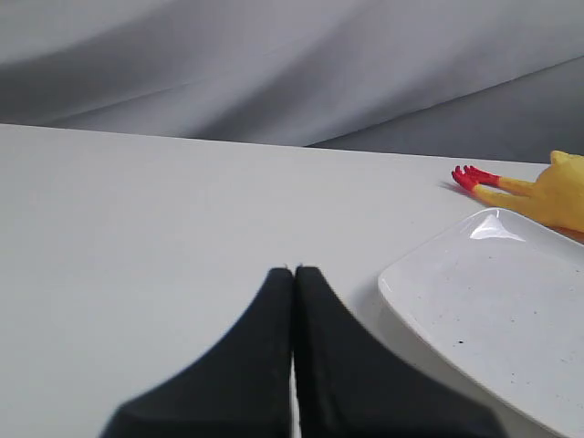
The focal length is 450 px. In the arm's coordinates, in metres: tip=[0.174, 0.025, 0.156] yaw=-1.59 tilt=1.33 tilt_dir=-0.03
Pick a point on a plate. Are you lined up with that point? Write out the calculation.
Plate: at (489, 292)
Spot straight below the gripper: below the image
Gap right in the image ≈ 0.190 m
Gap up in the image ≈ 0.208 m
Image right, in the arm's axes = (cos(yaw), sin(yaw)) = (cos(-1.59), sin(-1.59)) = (-0.019, -1.000)
Image up, in the arm's axes = (-sin(yaw), cos(yaw)) = (1.000, -0.019)
Move = gap right × image right + gap up × image up = 0.190 × (-0.019, -1.000) + 0.208 × (1.000, -0.019) = (0.204, -0.194) m
New position = tip + move = (0.174, 0.025) + (0.204, -0.194) = (0.378, -0.169) m
Distance to move = √(0.204² + (-0.194)²) = 0.282 m
Lined up (within 0.02 m)? 0.282 ≥ 0.02, so no
